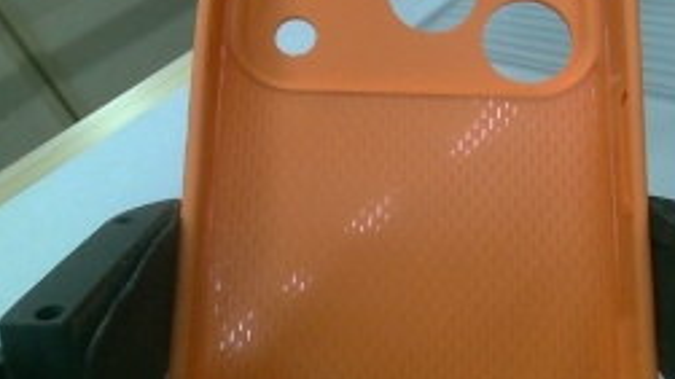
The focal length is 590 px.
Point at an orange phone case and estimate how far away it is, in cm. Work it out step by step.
Location: (412, 364)
Endpoints: (186, 196), (644, 196)
Size in pixels = 644 − 186 = 458 px
True size ≈ 6.8 cm
Distance from the camera = focal length × true size ÷ size in pixels = 590 × 6.8 ÷ 458 = 8.8 cm
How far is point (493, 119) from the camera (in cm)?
9.5
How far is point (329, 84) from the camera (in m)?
0.096
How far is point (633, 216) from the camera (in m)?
0.085
